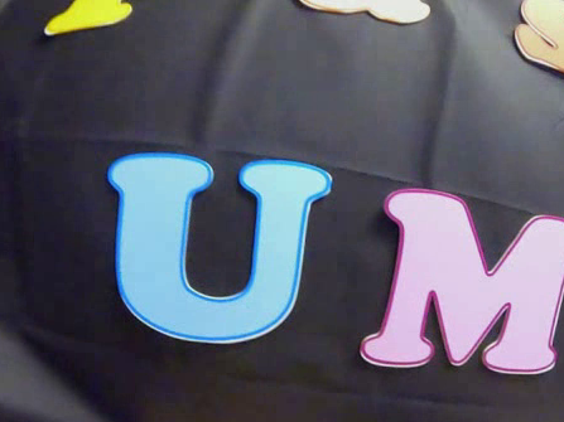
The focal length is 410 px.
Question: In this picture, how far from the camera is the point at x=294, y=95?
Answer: 62.0 cm

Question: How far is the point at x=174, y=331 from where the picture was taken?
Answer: 61.6 cm

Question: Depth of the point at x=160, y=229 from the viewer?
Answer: 62.4 cm

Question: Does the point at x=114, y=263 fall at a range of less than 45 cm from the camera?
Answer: No

